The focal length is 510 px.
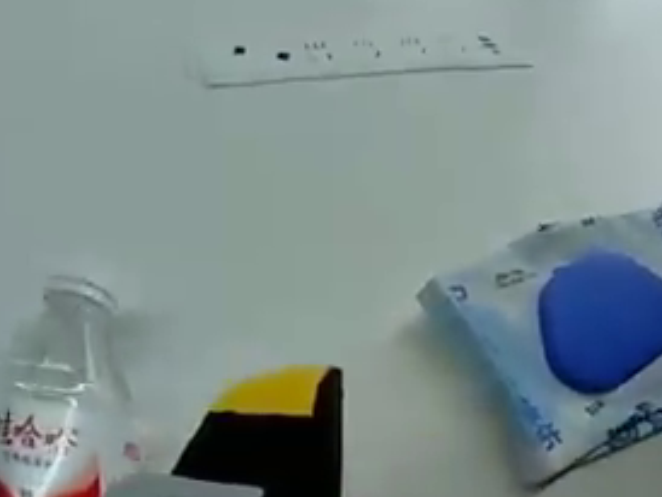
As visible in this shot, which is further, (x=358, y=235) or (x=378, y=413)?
(x=358, y=235)

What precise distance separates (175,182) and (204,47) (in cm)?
12.8

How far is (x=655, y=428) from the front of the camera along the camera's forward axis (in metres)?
0.213

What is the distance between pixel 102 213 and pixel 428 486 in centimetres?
20.1

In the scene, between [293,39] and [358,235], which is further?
[293,39]

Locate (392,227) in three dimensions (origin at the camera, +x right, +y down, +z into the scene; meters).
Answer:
(0.034, -0.011, 0.280)

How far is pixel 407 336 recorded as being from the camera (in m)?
0.241

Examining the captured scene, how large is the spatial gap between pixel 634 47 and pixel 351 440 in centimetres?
56.1

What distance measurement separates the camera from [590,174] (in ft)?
1.093

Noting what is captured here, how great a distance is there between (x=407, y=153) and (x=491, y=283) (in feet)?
0.353

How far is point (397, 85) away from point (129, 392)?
27.4 centimetres

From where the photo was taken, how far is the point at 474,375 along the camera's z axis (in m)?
0.233

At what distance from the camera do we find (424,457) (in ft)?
0.677

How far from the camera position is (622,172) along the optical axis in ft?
1.119

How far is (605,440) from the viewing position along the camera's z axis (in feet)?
0.657

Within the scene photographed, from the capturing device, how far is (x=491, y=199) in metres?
0.303

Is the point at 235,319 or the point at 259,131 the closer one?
the point at 235,319

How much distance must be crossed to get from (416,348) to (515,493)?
82 millimetres

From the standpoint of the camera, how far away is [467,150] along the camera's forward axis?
1.077 feet

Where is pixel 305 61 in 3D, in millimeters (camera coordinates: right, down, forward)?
(-23, -133, 357)

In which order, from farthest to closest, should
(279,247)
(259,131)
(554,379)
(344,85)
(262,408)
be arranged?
(344,85) → (259,131) → (279,247) → (554,379) → (262,408)

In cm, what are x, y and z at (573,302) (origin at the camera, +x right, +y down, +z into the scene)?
(12.6, 3.2, 24.9)

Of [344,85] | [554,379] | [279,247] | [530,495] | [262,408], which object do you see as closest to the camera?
[262,408]
